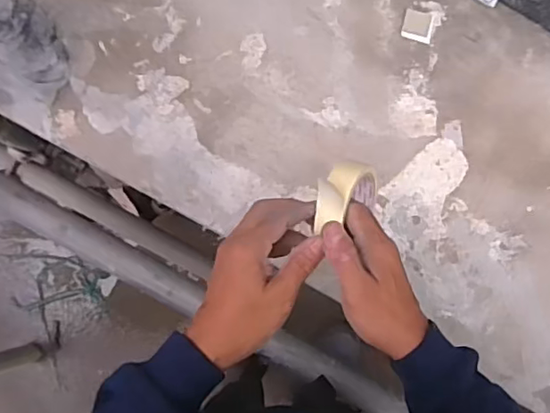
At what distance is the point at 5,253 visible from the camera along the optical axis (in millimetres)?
1499

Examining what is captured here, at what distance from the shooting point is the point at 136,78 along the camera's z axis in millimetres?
719

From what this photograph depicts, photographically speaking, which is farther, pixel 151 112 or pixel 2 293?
pixel 2 293

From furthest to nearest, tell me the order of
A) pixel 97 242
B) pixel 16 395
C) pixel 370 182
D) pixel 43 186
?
pixel 16 395 → pixel 43 186 → pixel 97 242 → pixel 370 182

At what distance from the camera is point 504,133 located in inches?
27.20

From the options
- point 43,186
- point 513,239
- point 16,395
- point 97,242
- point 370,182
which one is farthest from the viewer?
point 16,395

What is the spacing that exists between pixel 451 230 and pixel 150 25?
0.449 meters

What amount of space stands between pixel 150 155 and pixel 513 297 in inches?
18.77

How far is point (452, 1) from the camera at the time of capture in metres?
0.712

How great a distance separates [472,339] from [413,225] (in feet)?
0.519

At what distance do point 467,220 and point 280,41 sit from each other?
0.323 m

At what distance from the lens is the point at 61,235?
0.798 m

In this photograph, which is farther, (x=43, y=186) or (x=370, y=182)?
(x=43, y=186)

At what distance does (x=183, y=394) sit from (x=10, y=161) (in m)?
0.915

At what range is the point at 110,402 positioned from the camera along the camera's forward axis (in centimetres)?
41.9

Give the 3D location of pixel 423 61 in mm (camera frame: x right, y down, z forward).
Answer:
(189, -185, 704)

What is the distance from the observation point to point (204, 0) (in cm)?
73.0

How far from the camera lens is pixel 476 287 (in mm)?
669

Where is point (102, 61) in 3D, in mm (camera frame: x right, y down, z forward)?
(-204, -174, 724)

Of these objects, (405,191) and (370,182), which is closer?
(370,182)

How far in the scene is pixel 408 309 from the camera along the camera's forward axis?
44.0 centimetres

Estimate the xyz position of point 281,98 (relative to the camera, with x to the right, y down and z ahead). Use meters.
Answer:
(0.010, -0.133, 0.707)

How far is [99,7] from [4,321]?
1.048 meters
